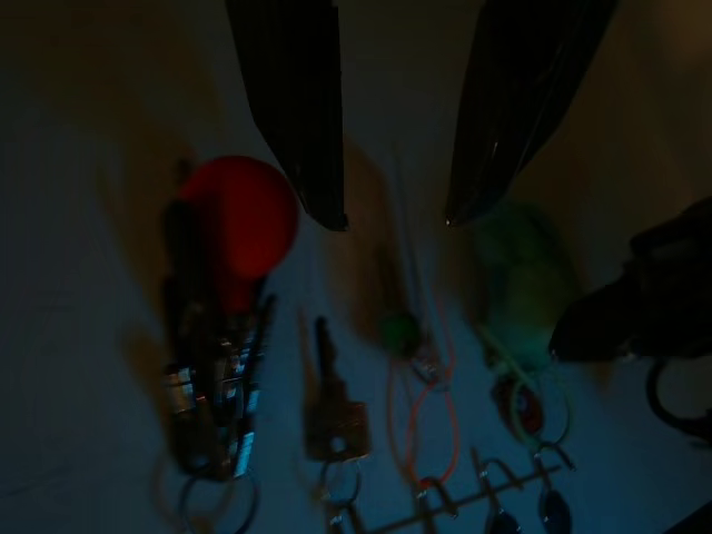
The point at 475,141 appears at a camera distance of 8.8 cm.
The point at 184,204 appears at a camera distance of 11.5 cm.
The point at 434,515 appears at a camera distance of 17.9 cm.
